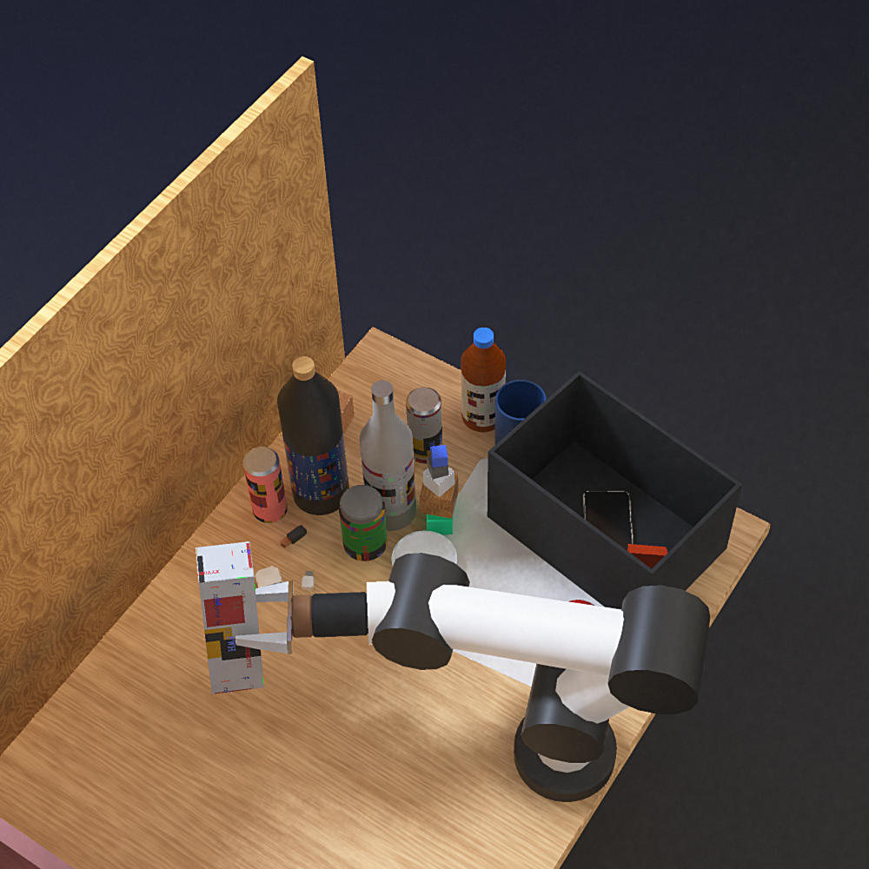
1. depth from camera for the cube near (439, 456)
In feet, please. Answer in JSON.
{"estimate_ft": 7}
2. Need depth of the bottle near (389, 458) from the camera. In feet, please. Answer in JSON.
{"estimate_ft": 7}
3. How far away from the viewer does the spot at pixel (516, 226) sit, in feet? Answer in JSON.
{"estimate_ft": 12}
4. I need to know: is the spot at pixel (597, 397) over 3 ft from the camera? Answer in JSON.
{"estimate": true}
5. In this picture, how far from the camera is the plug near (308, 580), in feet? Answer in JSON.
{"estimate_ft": 8}
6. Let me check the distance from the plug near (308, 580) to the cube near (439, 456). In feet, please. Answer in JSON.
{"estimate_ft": 1}
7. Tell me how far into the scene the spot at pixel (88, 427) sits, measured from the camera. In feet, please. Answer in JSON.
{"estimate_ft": 7}
